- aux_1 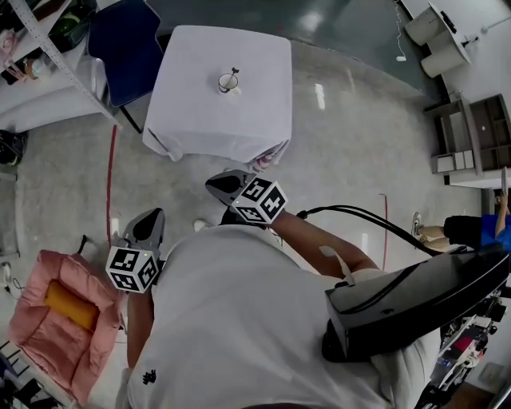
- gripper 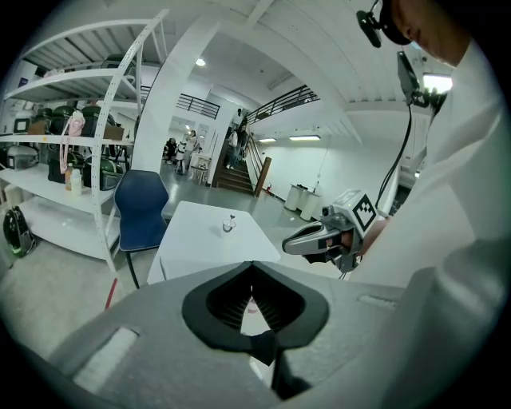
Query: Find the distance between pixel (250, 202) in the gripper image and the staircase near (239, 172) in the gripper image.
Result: 1.41 meters.
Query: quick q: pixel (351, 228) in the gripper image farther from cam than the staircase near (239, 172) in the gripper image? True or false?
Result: False.
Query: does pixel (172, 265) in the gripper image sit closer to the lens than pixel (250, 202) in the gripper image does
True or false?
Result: True.
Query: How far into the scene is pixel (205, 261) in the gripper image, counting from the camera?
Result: 0.49 meters.
